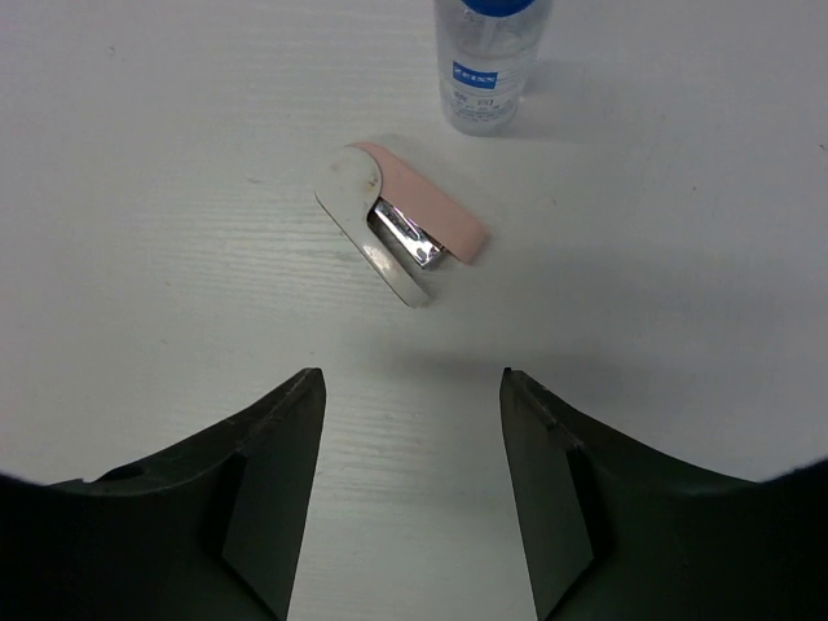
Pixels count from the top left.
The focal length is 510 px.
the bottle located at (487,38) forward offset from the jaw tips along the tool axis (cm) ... 6
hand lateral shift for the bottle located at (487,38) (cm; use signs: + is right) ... +2
